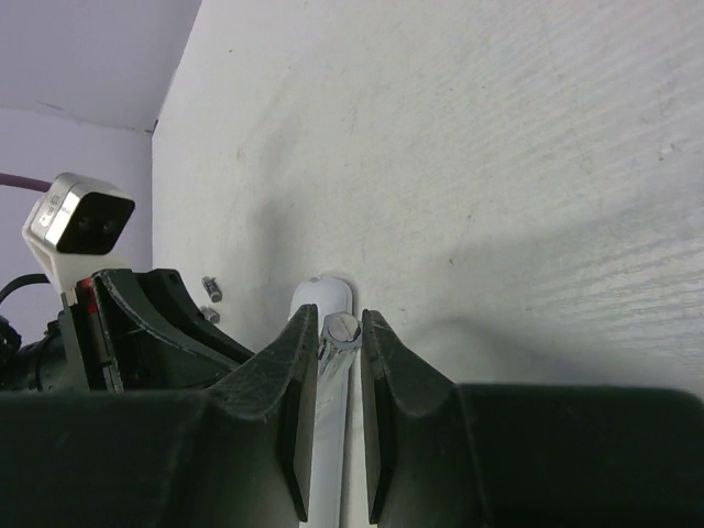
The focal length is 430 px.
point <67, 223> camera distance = 9in
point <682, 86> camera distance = 4in
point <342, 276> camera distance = 9in
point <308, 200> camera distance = 10in
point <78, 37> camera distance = 25in
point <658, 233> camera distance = 4in
